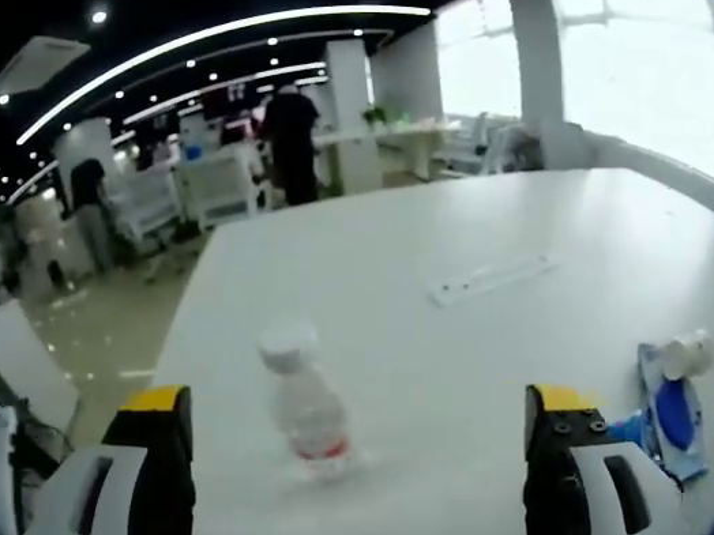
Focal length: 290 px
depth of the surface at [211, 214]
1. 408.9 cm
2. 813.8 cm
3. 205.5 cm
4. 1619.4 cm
3

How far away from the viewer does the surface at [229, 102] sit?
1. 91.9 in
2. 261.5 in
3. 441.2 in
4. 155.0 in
1

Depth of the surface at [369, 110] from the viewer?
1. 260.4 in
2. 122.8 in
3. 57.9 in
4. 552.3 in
2

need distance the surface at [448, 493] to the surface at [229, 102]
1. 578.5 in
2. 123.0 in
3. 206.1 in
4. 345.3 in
2

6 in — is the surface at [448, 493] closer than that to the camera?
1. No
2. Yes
1

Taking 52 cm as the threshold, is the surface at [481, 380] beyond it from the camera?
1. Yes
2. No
2

